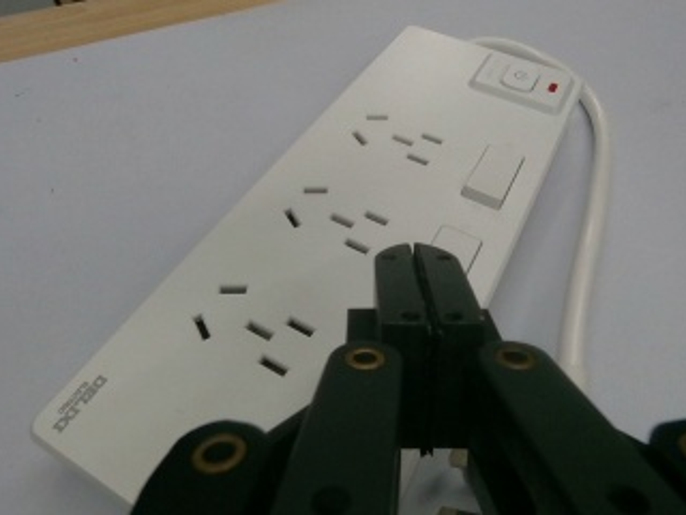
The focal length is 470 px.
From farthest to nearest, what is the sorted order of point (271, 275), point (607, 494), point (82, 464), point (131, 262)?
point (131, 262)
point (271, 275)
point (82, 464)
point (607, 494)

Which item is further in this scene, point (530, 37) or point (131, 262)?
point (530, 37)

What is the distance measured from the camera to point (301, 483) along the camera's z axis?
5.1 centimetres

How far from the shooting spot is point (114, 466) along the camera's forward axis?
109mm

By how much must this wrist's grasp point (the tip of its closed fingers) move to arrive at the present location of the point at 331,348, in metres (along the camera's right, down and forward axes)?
(-0.018, 0.017, 0.011)

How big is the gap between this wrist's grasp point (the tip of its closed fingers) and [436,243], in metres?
0.035

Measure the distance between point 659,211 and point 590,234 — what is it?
60 mm

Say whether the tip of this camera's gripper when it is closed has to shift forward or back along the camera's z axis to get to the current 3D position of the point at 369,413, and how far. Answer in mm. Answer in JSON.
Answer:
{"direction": "back", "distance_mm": 52}

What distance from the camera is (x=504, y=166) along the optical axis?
0.161 meters

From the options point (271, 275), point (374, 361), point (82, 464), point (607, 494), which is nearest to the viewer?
point (607, 494)

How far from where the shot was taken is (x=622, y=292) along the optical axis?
0.526 ft

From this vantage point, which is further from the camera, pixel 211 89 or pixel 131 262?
pixel 211 89

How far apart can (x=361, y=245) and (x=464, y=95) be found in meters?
0.087

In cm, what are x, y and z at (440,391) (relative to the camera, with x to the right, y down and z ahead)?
(1.6, 2.3, 7.7)

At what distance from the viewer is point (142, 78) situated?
0.235 m

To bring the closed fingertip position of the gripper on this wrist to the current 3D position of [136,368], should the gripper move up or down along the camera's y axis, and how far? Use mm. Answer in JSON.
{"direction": "down", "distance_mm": 21}

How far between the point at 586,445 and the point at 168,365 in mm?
101

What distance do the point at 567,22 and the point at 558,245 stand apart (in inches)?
6.69

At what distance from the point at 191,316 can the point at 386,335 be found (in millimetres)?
72

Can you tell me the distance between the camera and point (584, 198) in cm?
18.6

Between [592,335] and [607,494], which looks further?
[592,335]

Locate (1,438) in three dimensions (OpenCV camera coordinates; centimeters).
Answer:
(-9.8, 5.2, 13.7)

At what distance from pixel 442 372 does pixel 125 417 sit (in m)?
0.081

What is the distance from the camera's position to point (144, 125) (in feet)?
0.706

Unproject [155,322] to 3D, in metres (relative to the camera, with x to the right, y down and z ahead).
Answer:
(-0.051, 0.018, 0.130)

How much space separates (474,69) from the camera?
19.6 centimetres

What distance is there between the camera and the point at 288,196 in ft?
0.511
